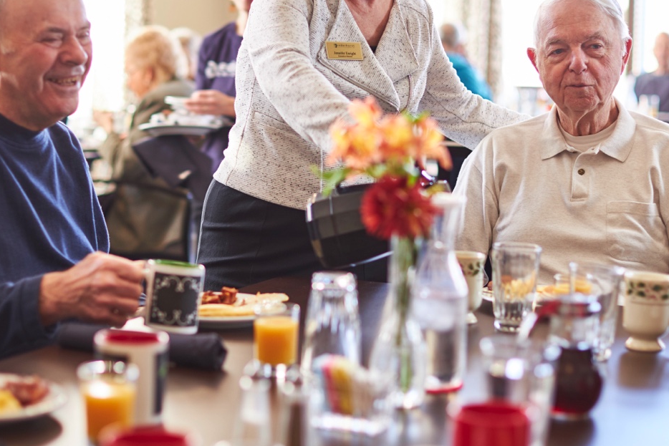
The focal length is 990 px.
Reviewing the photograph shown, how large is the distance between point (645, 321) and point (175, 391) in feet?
2.73

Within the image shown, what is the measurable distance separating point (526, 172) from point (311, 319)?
1208mm

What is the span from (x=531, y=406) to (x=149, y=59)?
15.0 feet

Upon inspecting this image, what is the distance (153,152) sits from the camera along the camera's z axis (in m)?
4.96

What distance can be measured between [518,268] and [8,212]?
0.98m

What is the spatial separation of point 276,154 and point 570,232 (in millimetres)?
720

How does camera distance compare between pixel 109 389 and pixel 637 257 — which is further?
pixel 637 257

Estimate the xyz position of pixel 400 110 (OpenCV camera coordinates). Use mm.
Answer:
(168, -284, 2508)

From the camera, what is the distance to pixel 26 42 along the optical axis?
6.44 feet

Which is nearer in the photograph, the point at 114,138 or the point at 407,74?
the point at 407,74

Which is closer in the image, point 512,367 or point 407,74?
point 512,367

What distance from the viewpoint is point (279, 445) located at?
1138mm

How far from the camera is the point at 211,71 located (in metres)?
4.76

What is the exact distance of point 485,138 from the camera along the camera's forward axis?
2.51 meters

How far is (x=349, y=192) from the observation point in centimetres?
165

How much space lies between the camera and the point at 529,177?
7.90 ft

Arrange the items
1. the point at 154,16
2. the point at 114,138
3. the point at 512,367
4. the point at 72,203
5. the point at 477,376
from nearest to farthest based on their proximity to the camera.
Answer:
1. the point at 512,367
2. the point at 477,376
3. the point at 72,203
4. the point at 114,138
5. the point at 154,16

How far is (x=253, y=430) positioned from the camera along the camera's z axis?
3.09 feet

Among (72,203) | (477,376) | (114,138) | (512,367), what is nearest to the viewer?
(512,367)

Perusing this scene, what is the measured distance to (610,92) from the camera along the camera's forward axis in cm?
240

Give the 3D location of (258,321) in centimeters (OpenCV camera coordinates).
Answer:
(-11, 15, 149)

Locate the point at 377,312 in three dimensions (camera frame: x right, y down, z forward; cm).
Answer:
(8, 17, 194)

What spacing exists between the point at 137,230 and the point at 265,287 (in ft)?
10.0
